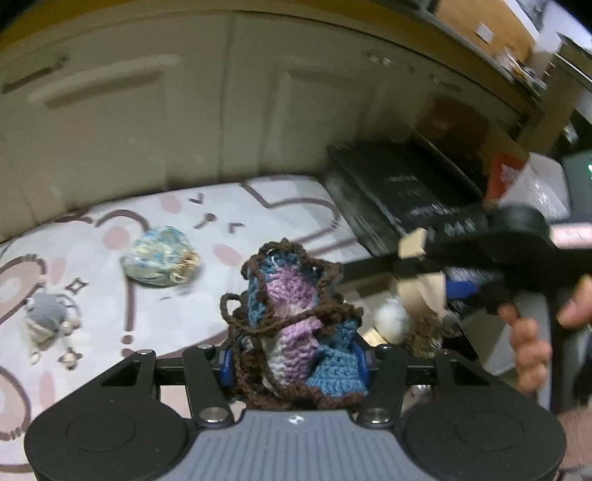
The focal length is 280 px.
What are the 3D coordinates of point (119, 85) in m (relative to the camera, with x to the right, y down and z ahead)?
(-0.229, -0.239, 0.239)

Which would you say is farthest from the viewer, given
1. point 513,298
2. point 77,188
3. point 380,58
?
point 380,58

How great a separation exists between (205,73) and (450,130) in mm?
580

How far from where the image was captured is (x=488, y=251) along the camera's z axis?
133 millimetres

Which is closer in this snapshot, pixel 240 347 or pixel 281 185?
pixel 240 347

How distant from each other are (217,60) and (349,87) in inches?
8.87

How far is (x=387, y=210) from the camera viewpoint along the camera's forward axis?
1.254 feet

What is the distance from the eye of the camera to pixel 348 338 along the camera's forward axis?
0.403 feet

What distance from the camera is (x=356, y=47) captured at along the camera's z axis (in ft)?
1.058

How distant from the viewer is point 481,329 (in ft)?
1.766

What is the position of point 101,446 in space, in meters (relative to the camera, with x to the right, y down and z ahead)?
(-0.043, 0.038, 0.040)

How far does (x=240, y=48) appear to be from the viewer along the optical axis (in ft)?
0.899

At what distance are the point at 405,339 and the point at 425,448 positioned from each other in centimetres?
27.5

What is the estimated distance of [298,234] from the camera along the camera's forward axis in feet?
1.374

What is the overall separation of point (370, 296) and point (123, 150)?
41.8cm

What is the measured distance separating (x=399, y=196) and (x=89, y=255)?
0.469 meters

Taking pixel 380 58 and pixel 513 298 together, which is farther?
pixel 380 58

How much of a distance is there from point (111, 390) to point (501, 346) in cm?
67.8

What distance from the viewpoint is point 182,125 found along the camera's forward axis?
13.32 inches

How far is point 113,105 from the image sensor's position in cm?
25.7

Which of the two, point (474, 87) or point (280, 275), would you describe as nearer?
point (280, 275)

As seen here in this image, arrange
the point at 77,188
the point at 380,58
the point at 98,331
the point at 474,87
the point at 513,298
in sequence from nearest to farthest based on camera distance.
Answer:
the point at 513,298 < the point at 98,331 < the point at 77,188 < the point at 380,58 < the point at 474,87

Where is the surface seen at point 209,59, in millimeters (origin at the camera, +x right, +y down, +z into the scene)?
(-116, -278, 271)
